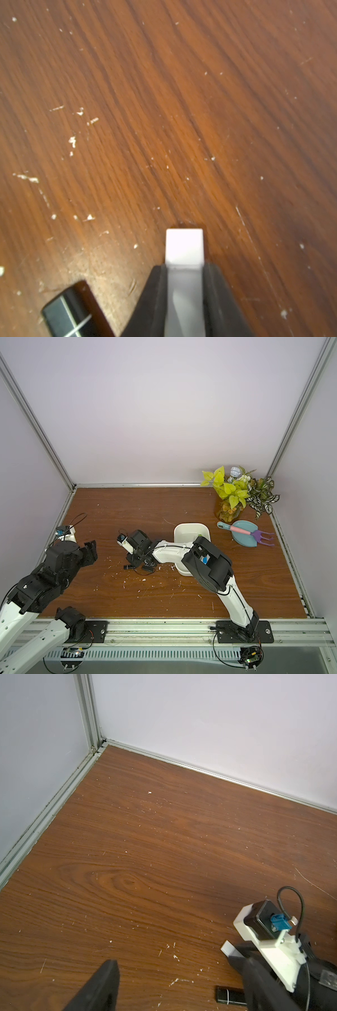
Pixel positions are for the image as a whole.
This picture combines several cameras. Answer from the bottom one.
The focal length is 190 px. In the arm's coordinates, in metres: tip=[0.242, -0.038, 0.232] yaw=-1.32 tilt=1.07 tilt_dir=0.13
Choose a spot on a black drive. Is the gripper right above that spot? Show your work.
Black drive: pixel (228, 994)
Spot straight below the gripper: (150, 979)
Offset right in the picture ≈ 0.116 m
Offset up in the picture ≈ -0.018 m
Picture right, in the arm's axes = (cos(yaw), sin(yaw)) = (cos(-1.32), sin(-1.32)) = (0.248, -0.969)
Picture up, in the arm's axes = (-sin(yaw), cos(yaw)) = (0.969, 0.248)
Move = offset right × picture right + offset up × picture up = 0.116 × (0.248, -0.969) + (-0.018) × (0.969, 0.248) = (0.011, -0.117) m
Goal = tip + move = (0.242, -0.038) + (0.011, -0.117) = (0.253, -0.155) m
Length of the move = √(0.011² + (-0.117)²) = 0.118 m
Lined up (within 0.02 m)? 0.118 ≥ 0.02, so no
